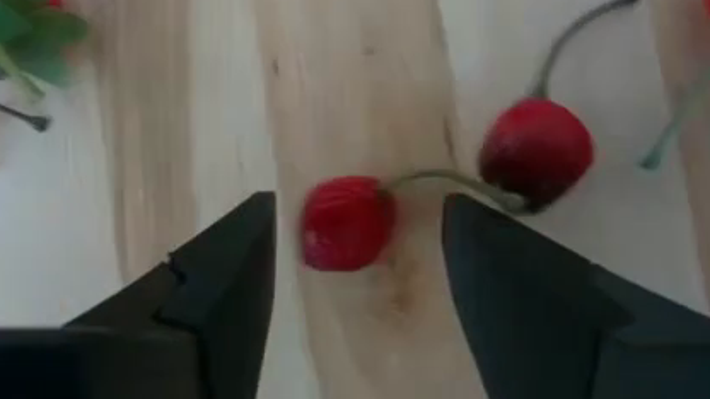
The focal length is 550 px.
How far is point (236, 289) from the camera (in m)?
0.070
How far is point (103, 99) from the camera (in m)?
0.140
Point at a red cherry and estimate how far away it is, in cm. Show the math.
Pixel: (349, 210)
Opposite edges: (301, 223), (393, 223)
Size in the image = 393 - 301 = 92 px
Physical size ≈ 2.0 cm
Distance = focal length * physical size / size in the image = 550 * 2.0 / 92 = 12.0 cm
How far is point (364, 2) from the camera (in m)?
0.129
